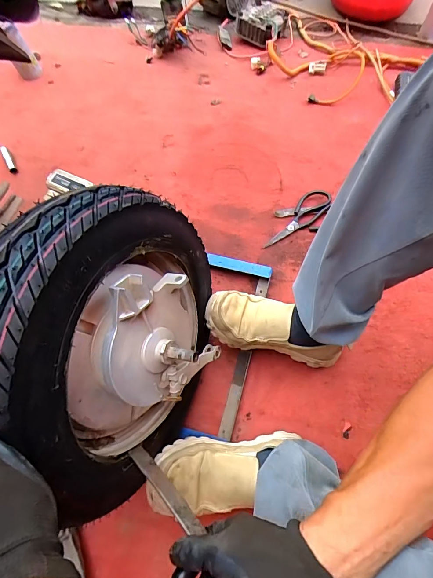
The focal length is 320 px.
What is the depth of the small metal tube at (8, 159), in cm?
84.8
